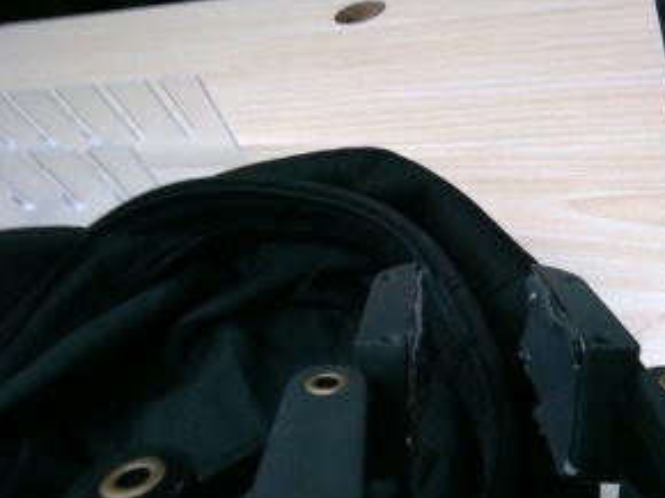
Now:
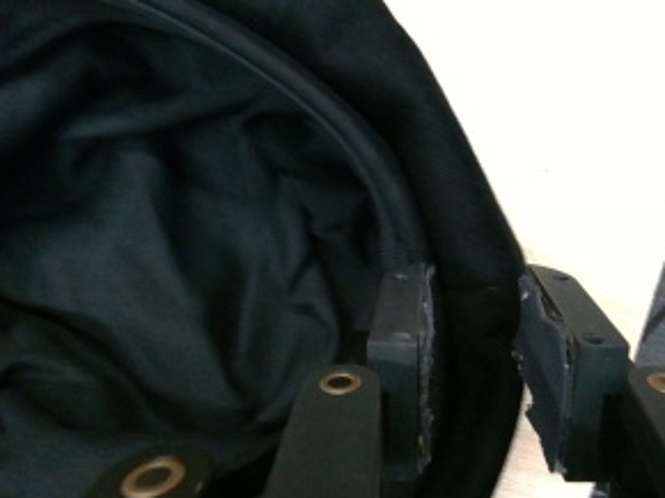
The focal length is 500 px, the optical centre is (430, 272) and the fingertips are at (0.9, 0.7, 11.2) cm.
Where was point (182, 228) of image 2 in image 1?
[259, 377]
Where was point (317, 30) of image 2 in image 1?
[355, 172]
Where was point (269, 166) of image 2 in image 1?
[332, 324]
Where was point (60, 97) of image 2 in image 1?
[178, 294]
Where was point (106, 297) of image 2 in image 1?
[192, 434]
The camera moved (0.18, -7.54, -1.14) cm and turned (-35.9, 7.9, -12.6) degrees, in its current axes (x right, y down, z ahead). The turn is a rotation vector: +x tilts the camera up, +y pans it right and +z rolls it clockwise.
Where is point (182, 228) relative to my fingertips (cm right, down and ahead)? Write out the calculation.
Same point in image 1: (259, 377)
Lens distortion: small
With the camera's turn undone = (259, 377) rotated by (35.9, -7.9, 12.6) degrees = (170, -11)
Disparity in y = -11 - 228 = -239 px
Pixels from centre = -11 - 272 = -283 px
Depth = (focal length × move down - pixels from centre × move ahead) / disparity = (500 × (-7.54) - (-283) × (-1.14)) / (-239) = (-3770 - 322.62) / (-239) = -4092.62 / (-239) = 17.1 cm
Right of the camera = (x - centre x) × depth / focal length = (182 - 430) × 17.1 / 500 = -8.5 cm
Down from the camera = (y - centre y) × depth / focal length = (228 - 272) × 17.1 / 500 = -1.5 cm
From the fingertips = (right, down, depth) - fingertips = (-8.5, -1.5, 17.1) - (0.9, 0.7, 11.2) = (-9.4, -2.2, 5.9) cm
Would the fingertips close on that exact spot? no
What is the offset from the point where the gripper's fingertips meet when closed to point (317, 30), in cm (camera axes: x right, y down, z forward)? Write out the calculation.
Same point in image 1: (355, 172)
Lens distortion: small
With the camera's turn undone = (355, 172) rotated by (35.9, -7.9, 12.6) degrees = (311, -316)
Disparity in y = -316 - 30 = -346 px
Pixels from centre = -316 - 272 = -588 px
Depth = (focal length × move down - pixels from centre × move ahead) / disparity = (500 × (-7.54) - (-588) × (-1.14)) / (-346) = (-3770 - 670.32) / (-346) = -4440.32 / (-346) = 12.8 cm
Right of the camera = (x - centre x) × depth / focal length = (317 - 430) × 12.8 / 500 = -2.9 cm
Down from the camera = (y - centre y) × depth / focal length = (30 - 272) × 12.8 / 500 = -6.2 cm
From the fingertips = (right, down, depth) - fingertips = (-2.9, -6.2, 12.8) - (0.9, 0.7, 11.2) = (-3.8, -6.9, 1.6) cm
Would the fingertips close on that exact spot? no
